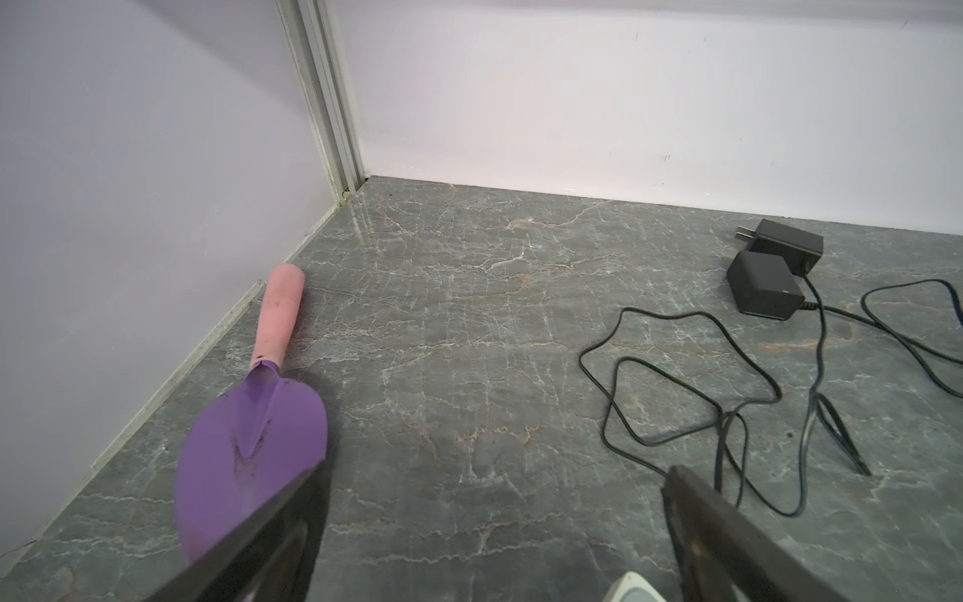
Prompt: Report fingertip-to-trowel at pixel <250, 449> range. In inches, please. Tell me briefly.
Response: 5.8 inches from the fingertips.

